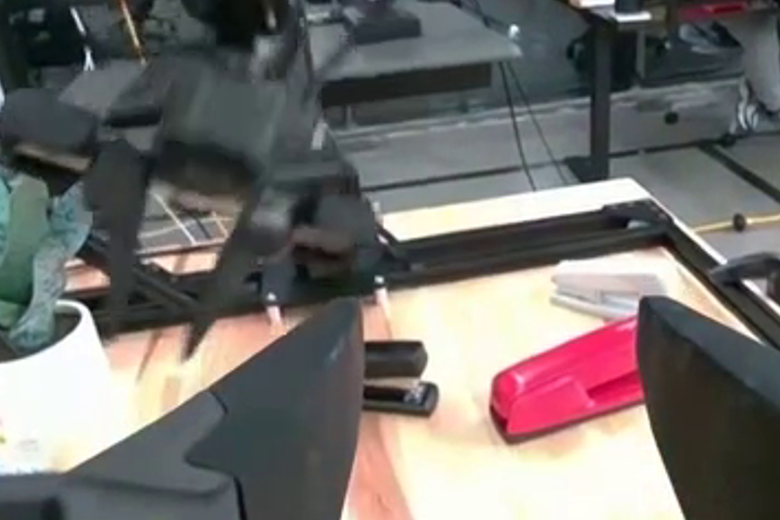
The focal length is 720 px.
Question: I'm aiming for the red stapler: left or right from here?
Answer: Right

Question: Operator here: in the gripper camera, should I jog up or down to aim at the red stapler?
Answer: Down

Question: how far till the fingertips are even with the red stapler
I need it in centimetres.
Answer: 34.4 cm

